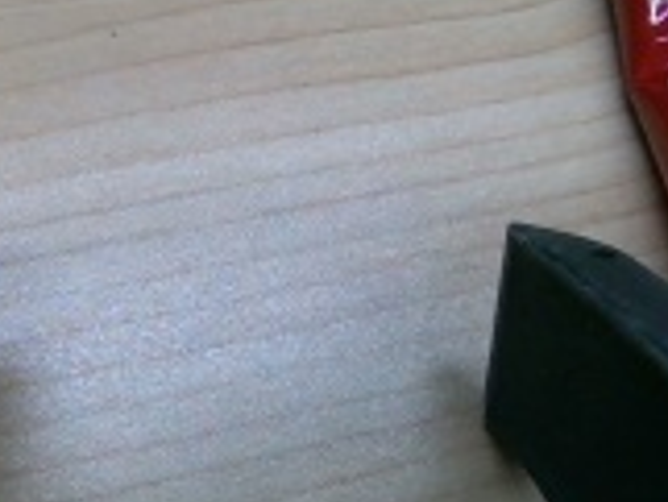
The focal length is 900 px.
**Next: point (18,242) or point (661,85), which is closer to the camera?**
point (18,242)

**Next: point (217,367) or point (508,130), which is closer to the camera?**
point (217,367)

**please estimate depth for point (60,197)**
11.8 centimetres

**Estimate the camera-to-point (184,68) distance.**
13.2 centimetres

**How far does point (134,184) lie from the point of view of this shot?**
12.1 centimetres

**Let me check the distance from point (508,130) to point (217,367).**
5.6 centimetres

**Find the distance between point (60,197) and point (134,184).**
1.0 centimetres

